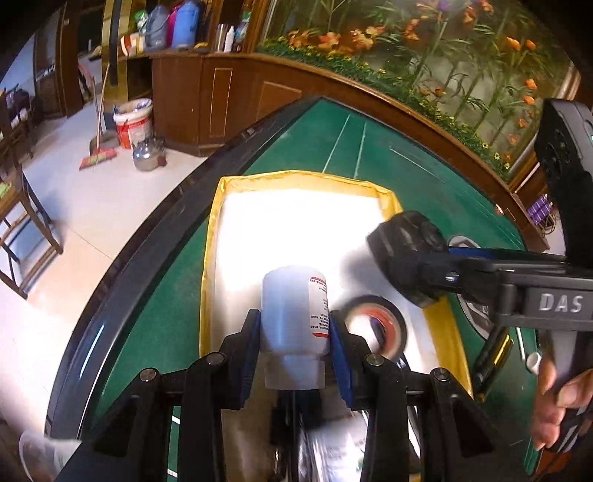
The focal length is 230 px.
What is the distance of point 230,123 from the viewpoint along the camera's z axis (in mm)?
1245

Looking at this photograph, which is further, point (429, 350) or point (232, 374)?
point (429, 350)

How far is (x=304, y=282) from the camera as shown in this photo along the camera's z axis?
0.354 feet

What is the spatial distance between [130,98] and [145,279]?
6.583ft

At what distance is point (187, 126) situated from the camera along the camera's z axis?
1.169m

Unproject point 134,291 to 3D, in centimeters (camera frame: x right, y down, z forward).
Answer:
(-12.1, 2.8, 14.1)

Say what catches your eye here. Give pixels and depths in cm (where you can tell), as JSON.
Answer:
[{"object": "shallow tray", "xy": [211, 237], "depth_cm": 15.5}, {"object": "broom", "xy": [98, 156]}, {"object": "green worktop", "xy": [333, 126], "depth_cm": 39.7}, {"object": "metal kettle", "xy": [148, 154], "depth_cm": 111.8}, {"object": "white plastic bottle", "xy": [294, 319], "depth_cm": 9.9}, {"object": "red-and-white bucket", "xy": [133, 122], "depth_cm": 107.6}]

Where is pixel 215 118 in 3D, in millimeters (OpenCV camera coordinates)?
(-484, -851, 1165)

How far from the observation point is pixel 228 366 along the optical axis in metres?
0.074

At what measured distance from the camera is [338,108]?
1.586 feet

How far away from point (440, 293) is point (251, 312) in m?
0.108

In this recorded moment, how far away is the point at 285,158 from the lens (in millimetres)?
288

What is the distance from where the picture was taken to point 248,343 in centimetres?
8.9

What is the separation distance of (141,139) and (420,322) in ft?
6.035

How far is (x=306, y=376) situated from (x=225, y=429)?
0.268 ft

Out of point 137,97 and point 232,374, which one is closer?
point 232,374

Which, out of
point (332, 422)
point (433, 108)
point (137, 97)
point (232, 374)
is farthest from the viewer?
point (137, 97)

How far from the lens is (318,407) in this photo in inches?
4.63
